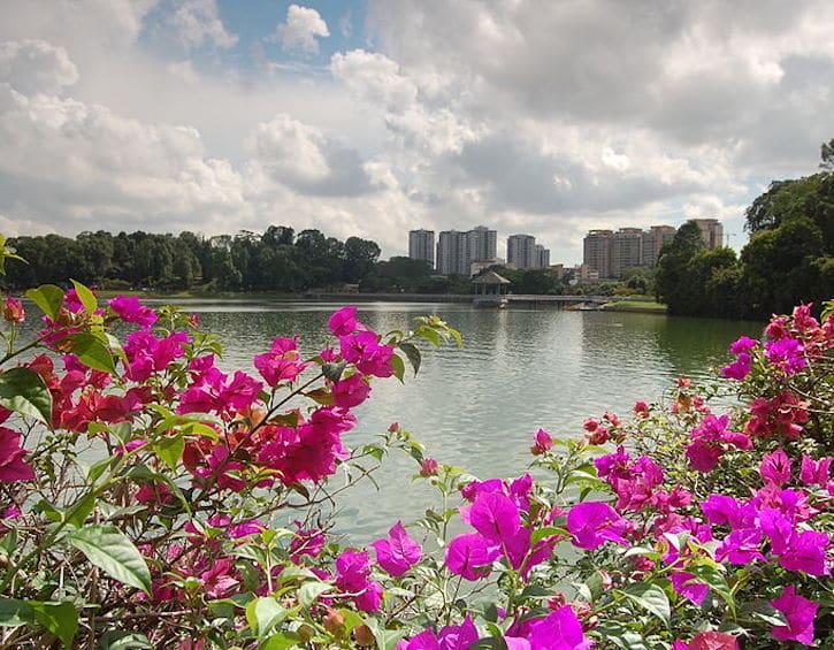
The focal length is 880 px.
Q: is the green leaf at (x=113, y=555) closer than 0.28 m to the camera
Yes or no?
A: No.
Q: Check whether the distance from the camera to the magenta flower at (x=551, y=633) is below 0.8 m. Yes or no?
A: Yes.
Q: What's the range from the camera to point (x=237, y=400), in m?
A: Roughly 0.601 m.
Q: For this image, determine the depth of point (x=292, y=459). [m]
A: Roughly 0.599 m.
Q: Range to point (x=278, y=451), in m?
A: Roughly 0.600 m.
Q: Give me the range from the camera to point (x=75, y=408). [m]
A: Roughly 0.608 m.
